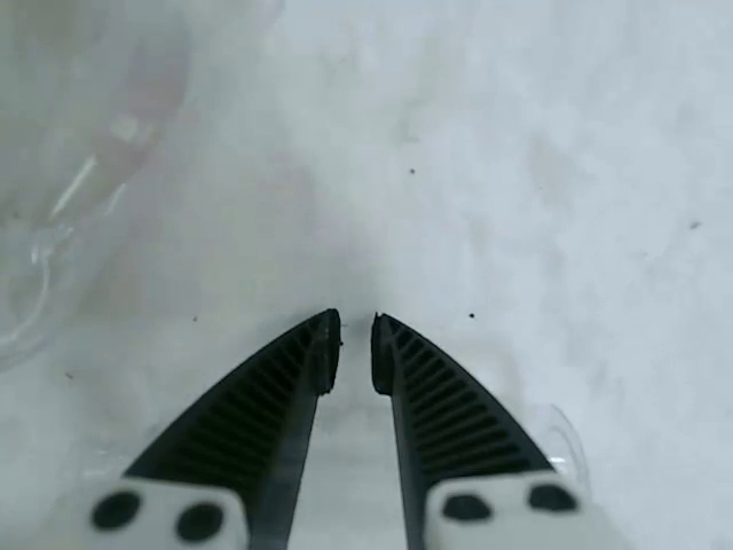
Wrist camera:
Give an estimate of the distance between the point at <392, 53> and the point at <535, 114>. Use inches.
1.6 inches

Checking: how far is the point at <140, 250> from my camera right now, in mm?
145 millimeters

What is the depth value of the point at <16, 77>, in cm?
12.7 centimeters

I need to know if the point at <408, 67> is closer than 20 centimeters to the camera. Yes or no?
Yes

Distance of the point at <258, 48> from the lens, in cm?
13.0 centimeters

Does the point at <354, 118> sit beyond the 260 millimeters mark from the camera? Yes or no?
No

